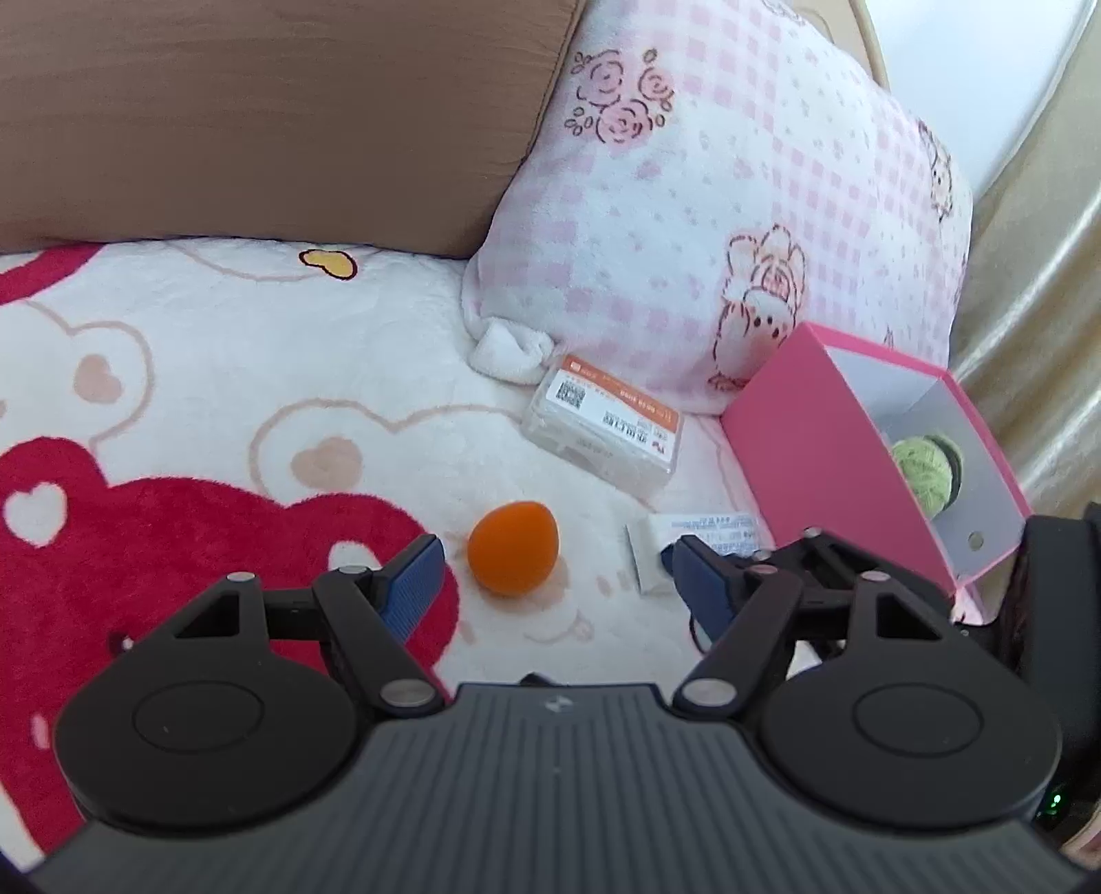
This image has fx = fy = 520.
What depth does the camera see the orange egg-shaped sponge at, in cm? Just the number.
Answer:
21.1
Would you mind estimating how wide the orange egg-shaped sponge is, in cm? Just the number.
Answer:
4.4
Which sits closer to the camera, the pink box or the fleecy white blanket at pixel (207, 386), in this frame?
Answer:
fleecy white blanket
